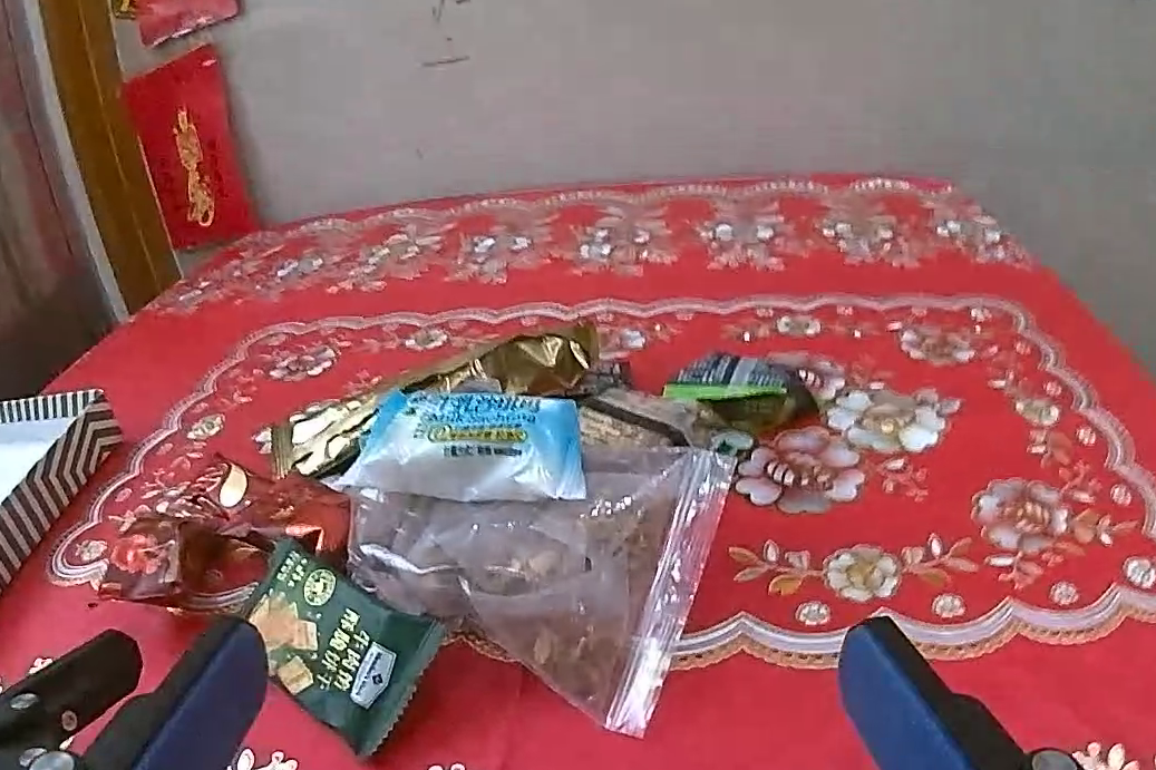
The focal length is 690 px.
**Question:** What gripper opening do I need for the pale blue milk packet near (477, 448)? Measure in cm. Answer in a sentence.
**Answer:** The real-world width of the pale blue milk packet near (477, 448) is close to 4.0 centimetres.

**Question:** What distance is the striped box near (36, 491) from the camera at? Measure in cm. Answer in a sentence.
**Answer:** The striped box near (36, 491) is at a depth of 31.1 centimetres.

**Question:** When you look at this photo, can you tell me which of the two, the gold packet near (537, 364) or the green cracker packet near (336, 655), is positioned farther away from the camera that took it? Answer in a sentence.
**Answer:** For the gold packet near (537, 364) versus the green cracker packet near (336, 655), the deeper object is the gold packet.

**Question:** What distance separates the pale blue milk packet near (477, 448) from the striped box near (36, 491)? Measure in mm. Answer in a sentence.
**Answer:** A straight line from the pale blue milk packet near (477, 448) to the striped box near (36, 491) would be 287 millimetres long.

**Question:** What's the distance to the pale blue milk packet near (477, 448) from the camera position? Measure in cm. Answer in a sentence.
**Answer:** The pale blue milk packet near (477, 448) lies at roughly 22.3 centimetres from the camera.

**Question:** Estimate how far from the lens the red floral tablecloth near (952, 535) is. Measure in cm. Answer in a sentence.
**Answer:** The red floral tablecloth near (952, 535) has a depth from the camera of 23.8 centimetres.

